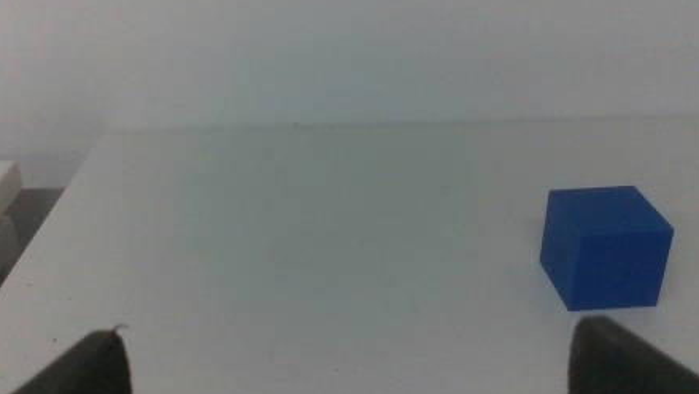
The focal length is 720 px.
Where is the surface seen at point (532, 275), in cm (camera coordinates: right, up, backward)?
(11.0, -4.7, -43.7)

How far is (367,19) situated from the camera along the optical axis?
1.919 ft

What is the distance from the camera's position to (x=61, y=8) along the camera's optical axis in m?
0.57

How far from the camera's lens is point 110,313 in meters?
0.41

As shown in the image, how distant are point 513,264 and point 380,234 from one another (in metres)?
0.09

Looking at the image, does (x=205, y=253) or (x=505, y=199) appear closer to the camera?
(x=205, y=253)

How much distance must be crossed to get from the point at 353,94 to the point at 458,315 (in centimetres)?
26.7

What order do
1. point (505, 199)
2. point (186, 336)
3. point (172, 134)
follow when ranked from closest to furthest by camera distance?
point (186, 336)
point (505, 199)
point (172, 134)

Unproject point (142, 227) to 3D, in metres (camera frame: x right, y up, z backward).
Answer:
(-0.142, -0.021, -0.489)

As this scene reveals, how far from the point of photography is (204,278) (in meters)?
0.44

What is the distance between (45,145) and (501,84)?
15.82 inches

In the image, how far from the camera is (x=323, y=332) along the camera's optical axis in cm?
39.3

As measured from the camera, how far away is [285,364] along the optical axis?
37.2 centimetres

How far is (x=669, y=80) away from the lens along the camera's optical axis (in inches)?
24.47

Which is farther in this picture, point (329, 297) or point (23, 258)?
point (23, 258)

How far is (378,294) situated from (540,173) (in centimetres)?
19.5

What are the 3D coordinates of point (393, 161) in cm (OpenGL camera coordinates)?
(3.5, 2.8, -57.1)

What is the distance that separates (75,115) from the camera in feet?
2.03

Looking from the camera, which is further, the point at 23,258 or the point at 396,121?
the point at 396,121

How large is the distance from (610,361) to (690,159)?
0.52 meters

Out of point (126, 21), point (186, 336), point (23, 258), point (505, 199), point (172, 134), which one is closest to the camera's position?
point (186, 336)

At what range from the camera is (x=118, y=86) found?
60.7 centimetres

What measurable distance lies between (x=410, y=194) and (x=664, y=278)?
17.5 centimetres
